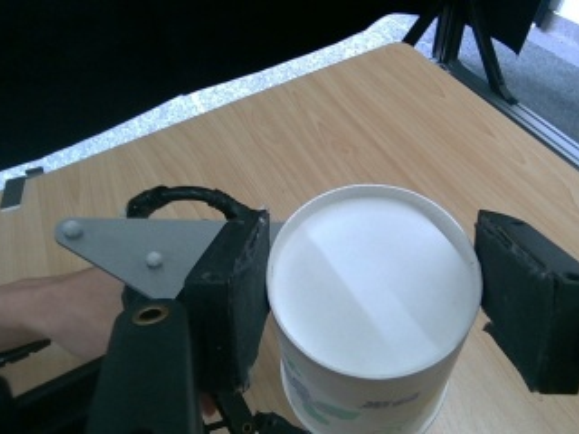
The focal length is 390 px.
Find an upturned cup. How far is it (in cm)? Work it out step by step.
Pixel: (371, 290)
Opposite edges: (272, 309), (478, 309)
Apparent span = 478 - 272 = 206 px
Physical span ≈ 4.5 cm
Distance from the camera = focal length × physical span / apparent span = 390 × 4.5 / 206 = 8.5 cm
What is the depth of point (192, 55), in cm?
122.8
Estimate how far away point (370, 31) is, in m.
1.685
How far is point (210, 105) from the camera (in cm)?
142.6
